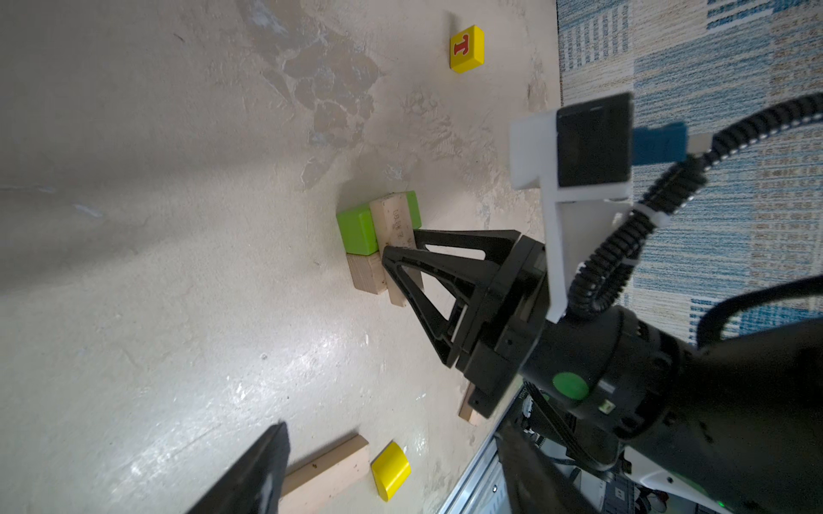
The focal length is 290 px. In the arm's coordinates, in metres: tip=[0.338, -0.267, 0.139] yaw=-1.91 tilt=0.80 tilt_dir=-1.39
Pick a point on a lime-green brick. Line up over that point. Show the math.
Lime-green brick: at (355, 223)
Going straight down, the gripper lands at: (261, 317)
Offset right in the image ≈ 0.059 m
Offset up in the image ≈ 0.056 m
Image right, in the arm's axes = (cos(yaw), sin(yaw)) = (cos(-1.91), sin(-1.91)) = (-0.333, -0.943)
Image up, in the arm's axes = (-sin(yaw), cos(yaw)) = (0.943, -0.333)
Move = offset right × image right + offset up × image up = 0.059 × (-0.333, -0.943) + 0.056 × (0.943, -0.333) = (0.033, -0.074) m
Target = tip + move = (0.338, -0.267) + (0.033, -0.074) = (0.371, -0.341) m
Distance to move = √(0.033² + (-0.074)²) = 0.081 m
Lined up already (within 0.02 m)? 0.081 ≥ 0.02, so no
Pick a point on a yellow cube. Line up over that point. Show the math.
Yellow cube: at (467, 43)
Going straight down, the gripper lands at: (261, 317)
Offset right in the image ≈ 0.201 m
Offset up in the image ≈ 0.221 m
Image right, in the arm's axes = (cos(yaw), sin(yaw)) = (cos(-1.91), sin(-1.91)) = (-0.333, -0.943)
Image up, in the arm's axes = (-sin(yaw), cos(yaw)) = (0.943, -0.333)
Move = offset right × image right + offset up × image up = 0.201 × (-0.333, -0.943) + 0.221 × (0.943, -0.333) = (0.141, -0.263) m
Target = tip + move = (0.338, -0.267) + (0.141, -0.263) = (0.479, -0.530) m
Distance to move = √(0.141² + (-0.263)²) = 0.298 m
Lined up already (within 0.02 m)? 0.298 ≥ 0.02, so no
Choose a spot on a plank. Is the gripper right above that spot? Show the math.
Plank: at (338, 468)
Going straight down, the gripper lands at: (261, 317)
Offset right in the image ≈ 0.045 m
Offset up in the image ≈ -0.116 m
Image right, in the arm's axes = (cos(yaw), sin(yaw)) = (cos(-1.91), sin(-1.91)) = (-0.333, -0.943)
Image up, in the arm's axes = (-sin(yaw), cos(yaw)) = (0.943, -0.333)
Move = offset right × image right + offset up × image up = 0.045 × (-0.333, -0.943) + (-0.116) × (0.943, -0.333) = (-0.124, -0.004) m
Target = tip + move = (0.338, -0.267) + (-0.124, -0.004) = (0.214, -0.271) m
Distance to move = √((-0.124)² + (-0.004)²) = 0.124 m
Lined up (within 0.02 m)? 0.124 ≥ 0.02, so no
